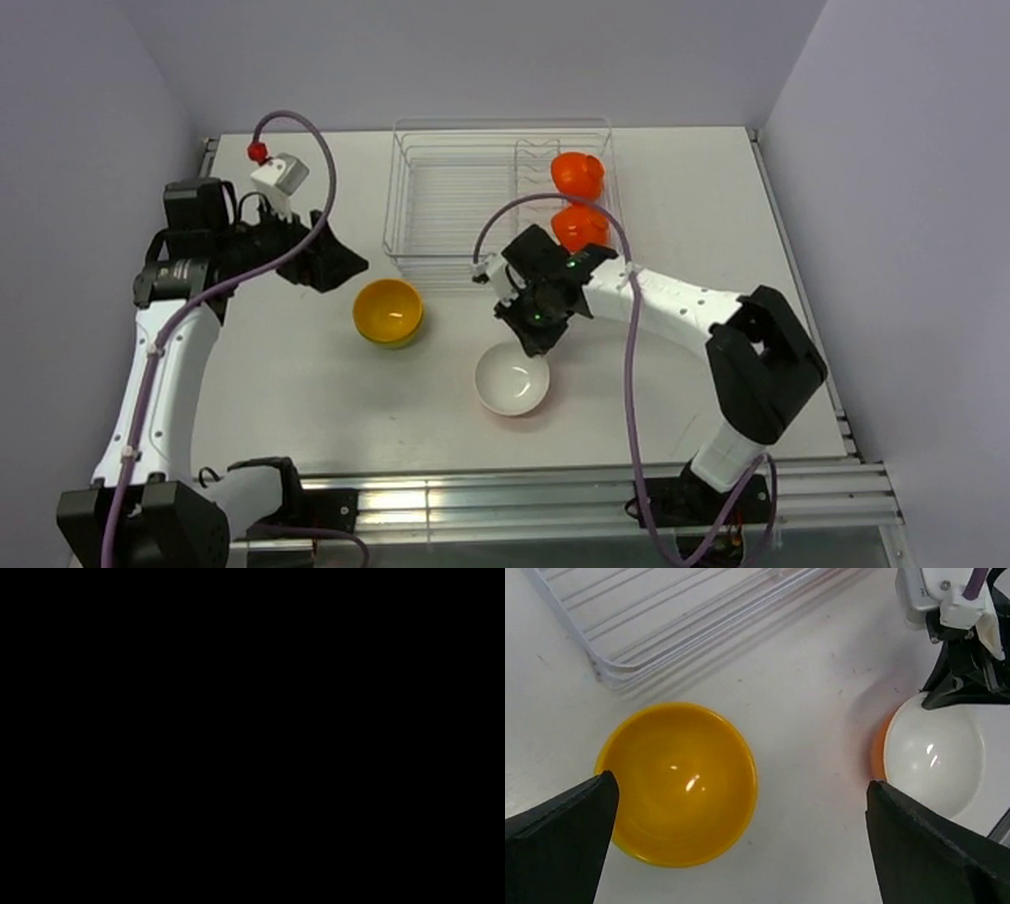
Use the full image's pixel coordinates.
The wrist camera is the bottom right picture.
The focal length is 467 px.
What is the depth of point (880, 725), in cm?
45.8
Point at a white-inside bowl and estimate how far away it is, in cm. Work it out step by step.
Pixel: (935, 757)
Edge pixels: (882, 722), (982, 776)
Apparent span = sqrt((982 - 882)^2 + (776 - 722)^2) = 114 px
Actual span: about 10.8 cm
Depth = focal length * actual span / apparent span = 467 * 10.8 / 114 = 44.2 cm
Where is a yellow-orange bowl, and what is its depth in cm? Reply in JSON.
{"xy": [679, 784], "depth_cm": 35.1}
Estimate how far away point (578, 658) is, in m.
0.37
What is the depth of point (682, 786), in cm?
35.1
